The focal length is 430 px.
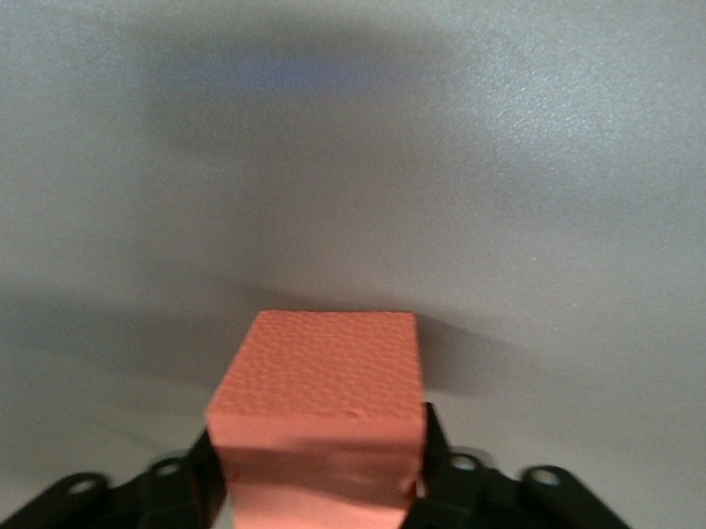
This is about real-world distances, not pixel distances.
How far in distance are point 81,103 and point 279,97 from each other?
0.066m

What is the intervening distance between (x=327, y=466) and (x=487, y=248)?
0.086 metres

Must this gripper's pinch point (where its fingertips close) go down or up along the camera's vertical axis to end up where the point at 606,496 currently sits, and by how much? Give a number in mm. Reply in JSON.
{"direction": "down", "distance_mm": 42}

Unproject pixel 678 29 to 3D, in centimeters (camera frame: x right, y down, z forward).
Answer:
(8.9, -6.6, 11.7)

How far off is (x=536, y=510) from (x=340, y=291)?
90 mm

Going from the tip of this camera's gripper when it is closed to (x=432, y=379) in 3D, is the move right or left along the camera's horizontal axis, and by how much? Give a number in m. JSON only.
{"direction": "right", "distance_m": 0.041}

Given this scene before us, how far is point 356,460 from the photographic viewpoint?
0.391 feet

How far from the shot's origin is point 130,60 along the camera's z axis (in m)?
0.132

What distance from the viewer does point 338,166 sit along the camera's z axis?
14.0 cm

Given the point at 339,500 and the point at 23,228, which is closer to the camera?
the point at 339,500

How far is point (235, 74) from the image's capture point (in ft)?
0.430

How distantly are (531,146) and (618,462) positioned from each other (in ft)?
0.460

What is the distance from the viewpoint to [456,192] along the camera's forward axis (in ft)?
0.459

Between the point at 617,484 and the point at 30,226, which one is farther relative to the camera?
the point at 617,484

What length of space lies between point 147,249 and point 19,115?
0.059 meters

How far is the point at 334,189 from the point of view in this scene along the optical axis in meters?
0.143

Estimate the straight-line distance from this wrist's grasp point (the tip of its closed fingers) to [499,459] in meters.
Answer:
0.078

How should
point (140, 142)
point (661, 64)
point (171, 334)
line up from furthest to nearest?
point (171, 334) → point (140, 142) → point (661, 64)

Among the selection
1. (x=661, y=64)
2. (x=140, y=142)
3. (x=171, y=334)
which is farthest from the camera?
(x=171, y=334)

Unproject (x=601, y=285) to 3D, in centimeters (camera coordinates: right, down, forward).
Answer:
(8.6, 0.7, 14.8)

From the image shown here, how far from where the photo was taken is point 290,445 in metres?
0.118

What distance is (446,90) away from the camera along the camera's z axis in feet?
0.420

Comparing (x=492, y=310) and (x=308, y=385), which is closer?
(x=308, y=385)

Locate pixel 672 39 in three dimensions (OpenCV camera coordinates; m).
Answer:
(0.088, -0.064, 0.118)

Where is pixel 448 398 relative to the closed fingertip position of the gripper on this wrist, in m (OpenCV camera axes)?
(0.048, -0.006, 0.008)

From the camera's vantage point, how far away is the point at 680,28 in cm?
11.7

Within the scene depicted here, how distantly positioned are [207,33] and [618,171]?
0.437 feet
